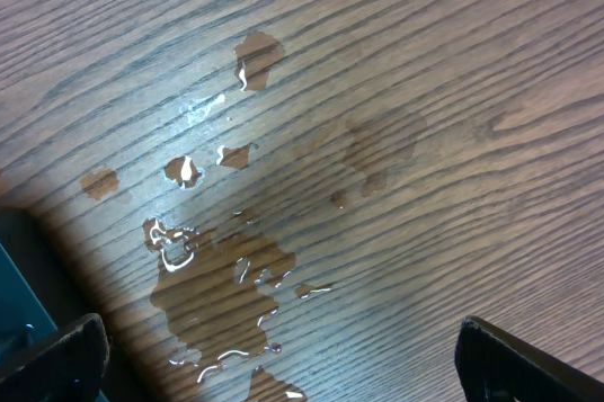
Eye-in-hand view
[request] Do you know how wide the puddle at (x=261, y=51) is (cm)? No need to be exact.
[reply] 2 centimetres
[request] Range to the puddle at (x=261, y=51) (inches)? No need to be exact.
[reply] 7 inches
